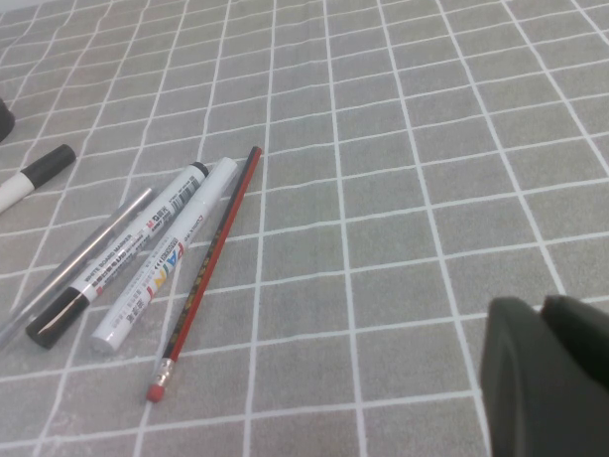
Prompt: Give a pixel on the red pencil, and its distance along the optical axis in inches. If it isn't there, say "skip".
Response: column 204, row 272, 13 inches

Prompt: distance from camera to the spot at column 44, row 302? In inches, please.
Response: 13

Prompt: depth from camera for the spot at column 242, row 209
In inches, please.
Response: 14

